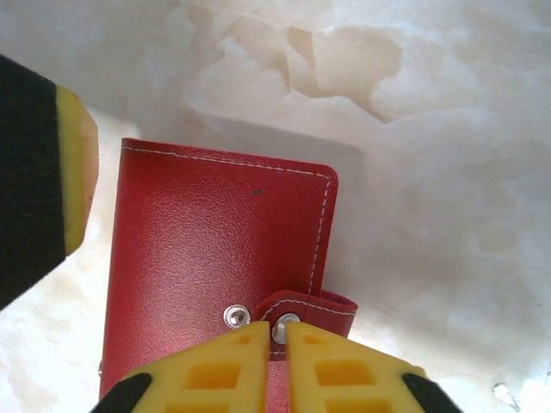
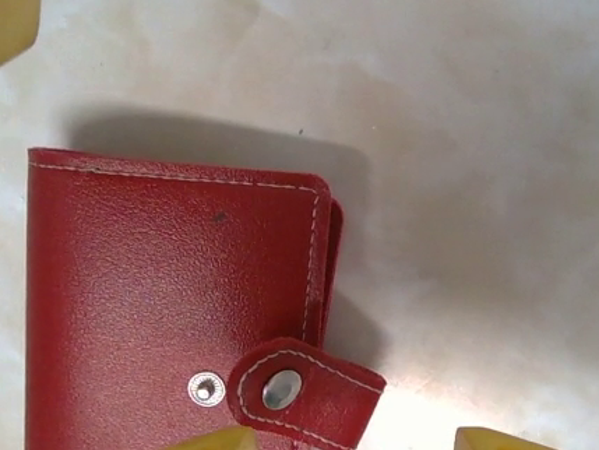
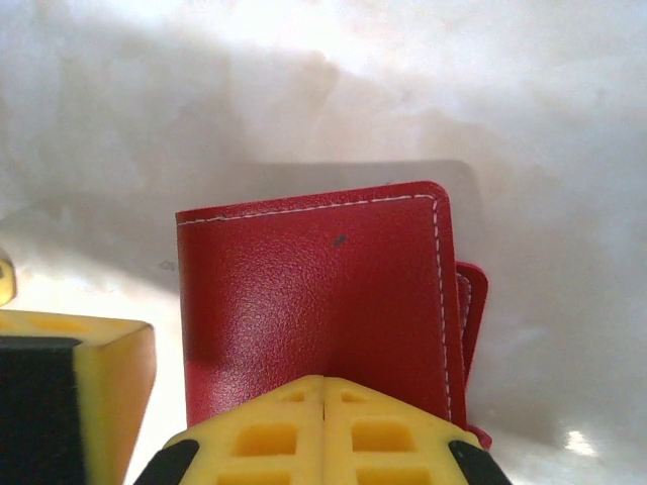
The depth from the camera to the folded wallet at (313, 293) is nine centimetres.
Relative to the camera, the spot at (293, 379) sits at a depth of nine centimetres.
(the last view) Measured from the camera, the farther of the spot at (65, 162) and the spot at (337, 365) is the spot at (65, 162).
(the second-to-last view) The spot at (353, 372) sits thirteen centimetres from the camera.
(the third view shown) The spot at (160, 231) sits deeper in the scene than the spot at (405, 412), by five centimetres.
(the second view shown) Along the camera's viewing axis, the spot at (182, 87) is fourteen centimetres out.
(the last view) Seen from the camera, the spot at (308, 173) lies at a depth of ten centimetres.
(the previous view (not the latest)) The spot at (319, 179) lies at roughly twelve centimetres from the camera.
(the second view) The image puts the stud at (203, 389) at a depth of thirteen centimetres.
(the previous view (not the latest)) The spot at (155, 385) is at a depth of thirteen centimetres.
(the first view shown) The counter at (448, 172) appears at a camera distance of eleven centimetres.
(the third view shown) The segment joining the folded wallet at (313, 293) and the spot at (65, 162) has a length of ten centimetres.
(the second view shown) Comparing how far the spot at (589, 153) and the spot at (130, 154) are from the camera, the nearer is the spot at (589, 153).
